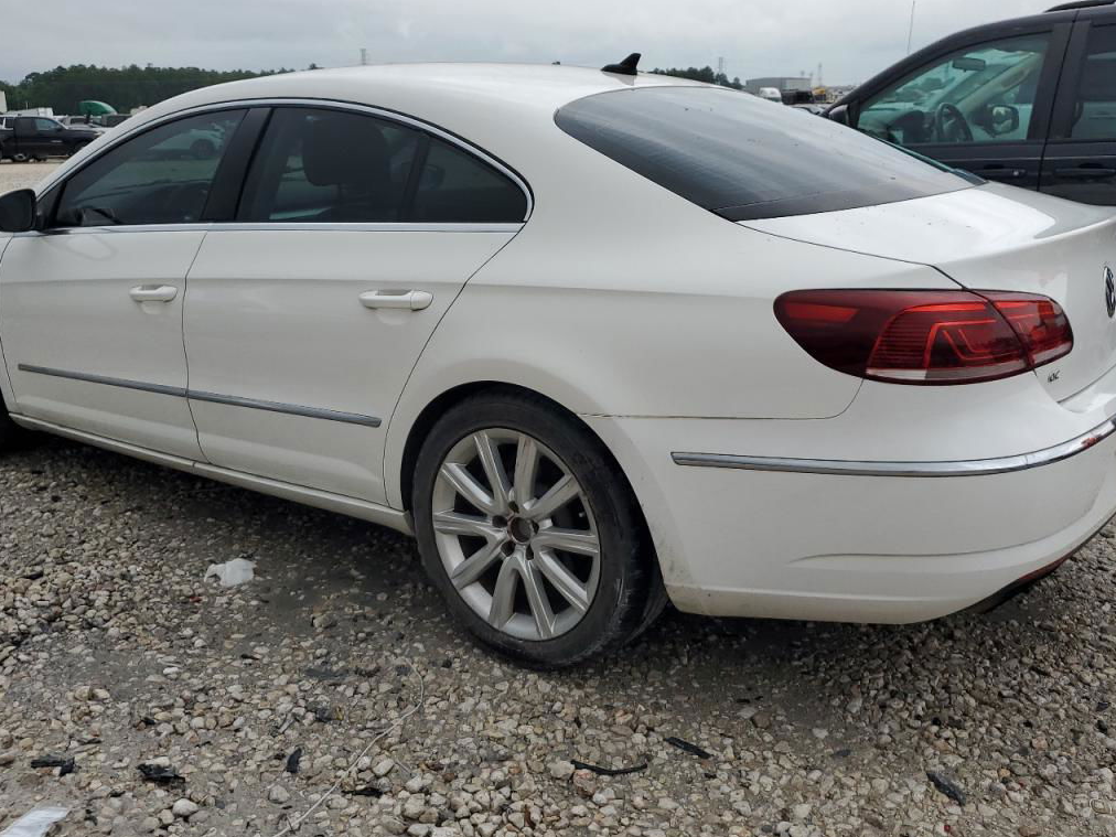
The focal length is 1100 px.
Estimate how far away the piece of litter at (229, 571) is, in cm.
354.7
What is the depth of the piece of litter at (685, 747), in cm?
261.1
